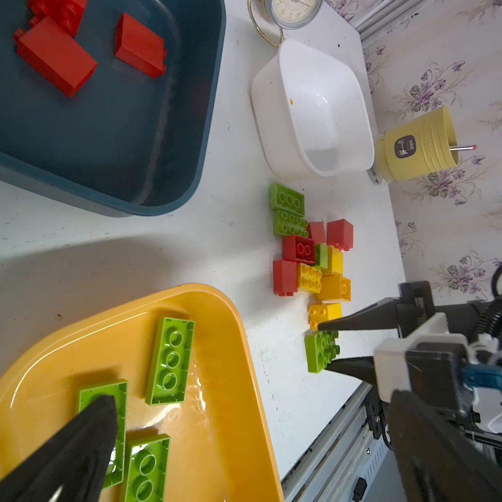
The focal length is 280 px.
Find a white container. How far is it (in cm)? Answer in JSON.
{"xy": [307, 98], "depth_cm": 48.2}
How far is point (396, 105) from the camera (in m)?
0.760
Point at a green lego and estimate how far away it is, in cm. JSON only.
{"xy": [167, 377], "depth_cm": 23.9}
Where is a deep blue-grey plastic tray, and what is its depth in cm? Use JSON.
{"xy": [106, 150], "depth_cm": 23.5}
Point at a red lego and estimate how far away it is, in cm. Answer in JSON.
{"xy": [140, 46], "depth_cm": 25.2}
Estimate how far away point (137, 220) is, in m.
0.249
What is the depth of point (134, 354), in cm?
23.0
